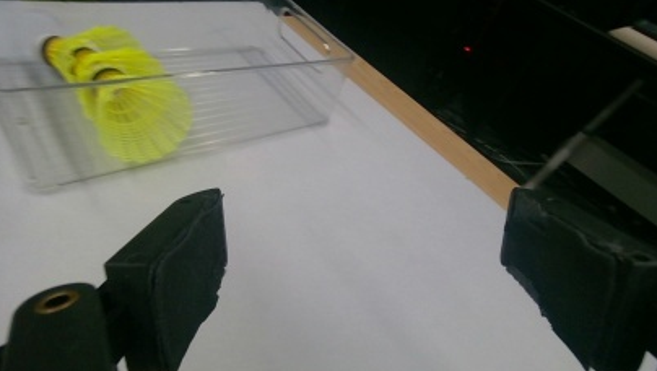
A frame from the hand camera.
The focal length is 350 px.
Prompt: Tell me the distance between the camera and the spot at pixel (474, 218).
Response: 34cm

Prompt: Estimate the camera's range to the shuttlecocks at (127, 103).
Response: 22cm

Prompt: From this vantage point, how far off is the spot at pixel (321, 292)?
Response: 24cm

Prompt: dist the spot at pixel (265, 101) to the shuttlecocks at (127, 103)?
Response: 10cm

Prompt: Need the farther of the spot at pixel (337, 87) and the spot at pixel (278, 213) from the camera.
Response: The spot at pixel (337, 87)

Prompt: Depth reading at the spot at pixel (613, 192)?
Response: 139cm

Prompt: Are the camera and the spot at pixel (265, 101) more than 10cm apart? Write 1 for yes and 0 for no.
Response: 1

